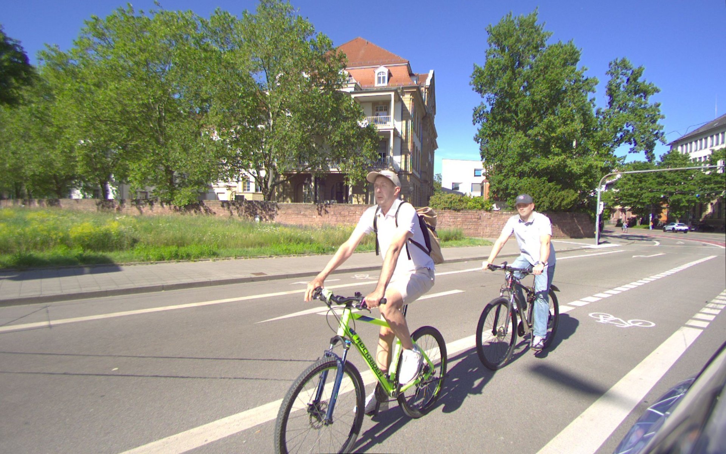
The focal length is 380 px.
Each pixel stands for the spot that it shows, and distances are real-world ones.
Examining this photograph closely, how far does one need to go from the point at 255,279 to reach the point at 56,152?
3461 centimetres

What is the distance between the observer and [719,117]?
256 feet

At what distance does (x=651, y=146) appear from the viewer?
100ft

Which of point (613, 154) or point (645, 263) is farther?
point (613, 154)

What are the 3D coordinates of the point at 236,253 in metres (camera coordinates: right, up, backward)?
(-3.96, -0.96, -12.25)

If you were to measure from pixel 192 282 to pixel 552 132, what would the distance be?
32.3 metres

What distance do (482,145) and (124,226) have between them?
1379 inches

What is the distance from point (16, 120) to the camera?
32.3 m

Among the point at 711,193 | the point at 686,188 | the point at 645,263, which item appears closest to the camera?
the point at 645,263

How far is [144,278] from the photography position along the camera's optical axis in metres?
8.42

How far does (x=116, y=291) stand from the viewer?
746cm

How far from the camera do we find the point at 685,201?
7114cm

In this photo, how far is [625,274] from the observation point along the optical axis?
445 inches

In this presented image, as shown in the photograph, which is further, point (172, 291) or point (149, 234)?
point (149, 234)

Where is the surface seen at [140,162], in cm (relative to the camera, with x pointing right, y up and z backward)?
(-1899, 503, -3271)

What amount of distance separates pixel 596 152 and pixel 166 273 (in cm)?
3756

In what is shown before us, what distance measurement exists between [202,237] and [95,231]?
3.23 m

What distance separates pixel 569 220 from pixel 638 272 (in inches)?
954

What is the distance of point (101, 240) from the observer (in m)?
11.3

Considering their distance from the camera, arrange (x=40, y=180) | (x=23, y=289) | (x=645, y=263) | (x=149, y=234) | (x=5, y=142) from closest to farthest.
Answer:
(x=23, y=289), (x=149, y=234), (x=645, y=263), (x=5, y=142), (x=40, y=180)

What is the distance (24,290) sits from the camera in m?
6.94

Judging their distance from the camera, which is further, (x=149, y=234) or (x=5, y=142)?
(x=5, y=142)

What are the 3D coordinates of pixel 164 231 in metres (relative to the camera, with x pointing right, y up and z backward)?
(-6.41, -0.28, -12.41)
